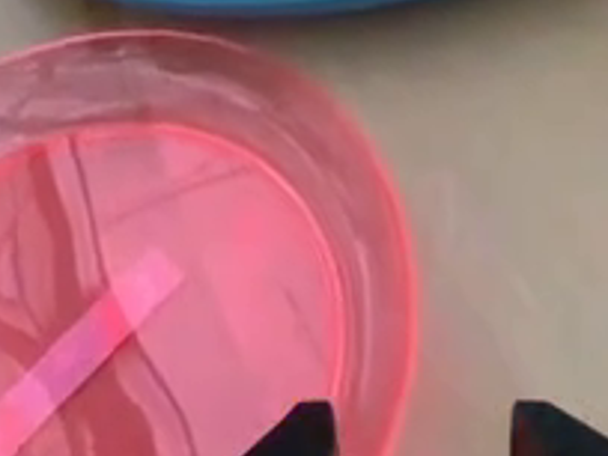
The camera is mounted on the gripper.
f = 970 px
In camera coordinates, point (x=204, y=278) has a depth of 20.9 cm.
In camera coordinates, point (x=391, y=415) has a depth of 18.2 cm.
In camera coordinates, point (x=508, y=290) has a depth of 18.9 cm.
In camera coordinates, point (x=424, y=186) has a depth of 20.6 cm.
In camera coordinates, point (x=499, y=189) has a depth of 20.1 cm.
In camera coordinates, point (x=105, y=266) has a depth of 21.7 cm.
